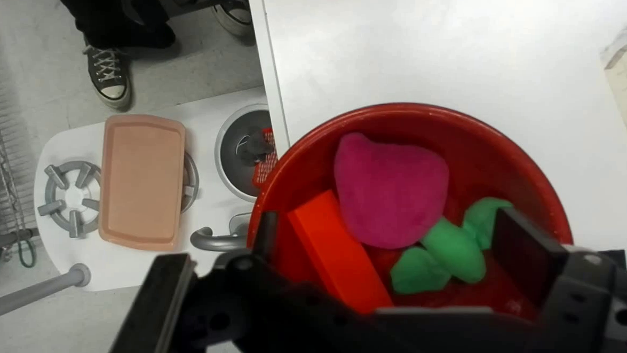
Q: how far between the green plush toy at pixel (x=454, y=250) and the red bowl at pixel (x=404, y=110)
A: 82 mm
Q: Q: distance between the orange block at pixel (x=344, y=258) and the point at (x=22, y=79)?
A: 1420 mm
Q: Give me the direct distance from the point at (x=510, y=116) to the point at (x=335, y=148).
A: 109 mm
Q: What is the distance between the camera and the orange block at pixel (x=344, y=258)?
A: 219 mm
Q: what is distance of the red bowl at pixel (x=404, y=110) to the camera
A: 199 mm
Q: How far from the camera would you say the green plush toy at pixel (x=454, y=250) is?
A: 215 mm
Q: Can you tell how much farther the camera is from the point at (x=364, y=282) than from the point at (x=319, y=328)?
A: 135 mm
Q: Give the depth of the point at (x=22, y=79) relative to the camera.
A: 1237 mm
